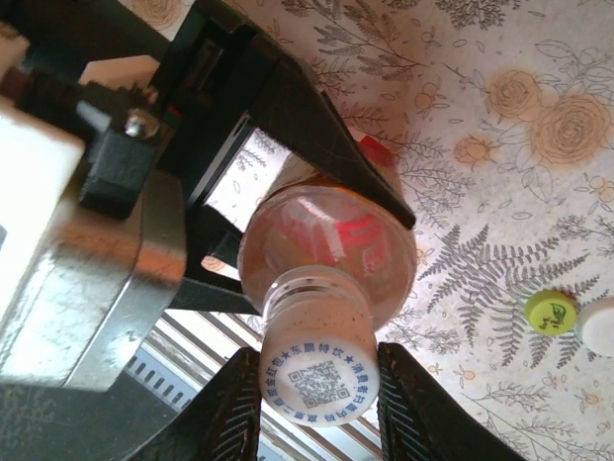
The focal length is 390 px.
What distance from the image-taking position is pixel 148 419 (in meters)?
0.382

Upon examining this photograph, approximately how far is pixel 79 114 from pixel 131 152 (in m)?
0.011

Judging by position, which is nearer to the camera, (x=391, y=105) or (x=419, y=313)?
(x=391, y=105)

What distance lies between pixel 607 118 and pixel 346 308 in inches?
8.96

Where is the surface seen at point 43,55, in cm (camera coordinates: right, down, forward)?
(-7.9, -5.3, 11.6)

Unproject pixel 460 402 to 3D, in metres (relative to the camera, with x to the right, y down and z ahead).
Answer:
(0.123, 0.138, 0.305)

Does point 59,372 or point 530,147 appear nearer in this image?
point 59,372

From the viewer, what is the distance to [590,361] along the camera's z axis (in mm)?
272

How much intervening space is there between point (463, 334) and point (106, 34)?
282 millimetres

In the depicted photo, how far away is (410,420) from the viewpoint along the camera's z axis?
6.4cm

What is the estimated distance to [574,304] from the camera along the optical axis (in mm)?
259

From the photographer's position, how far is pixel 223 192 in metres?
0.291

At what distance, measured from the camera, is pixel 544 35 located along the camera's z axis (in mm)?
218

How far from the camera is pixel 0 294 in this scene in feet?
0.233

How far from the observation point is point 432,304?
0.931ft

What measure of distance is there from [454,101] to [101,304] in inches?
9.16
